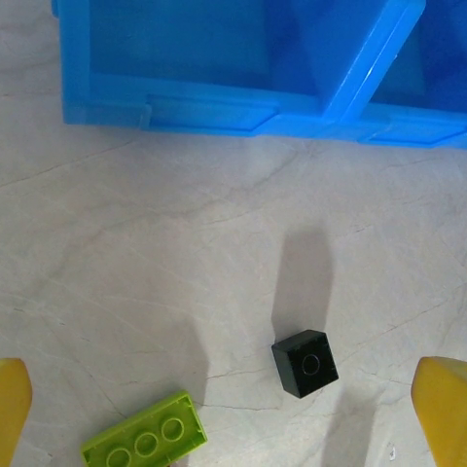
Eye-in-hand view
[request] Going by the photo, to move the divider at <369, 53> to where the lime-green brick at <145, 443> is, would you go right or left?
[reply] left
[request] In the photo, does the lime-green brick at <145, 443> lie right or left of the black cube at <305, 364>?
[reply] left
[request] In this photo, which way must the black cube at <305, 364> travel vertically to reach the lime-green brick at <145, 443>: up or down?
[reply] down
